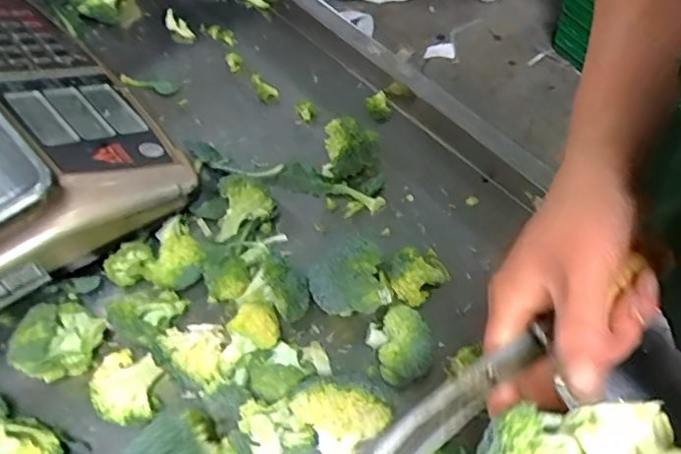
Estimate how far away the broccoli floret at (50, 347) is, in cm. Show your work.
Endpoints: (8, 342), (103, 342)
Actual size ≈ 6.8 cm
Apparent size = 103 - 8 = 95 px
Focal length ≈ 590 px
Depth = focal length × actual size / apparent size = 590 × 6.8 / 95 = 42.2 cm
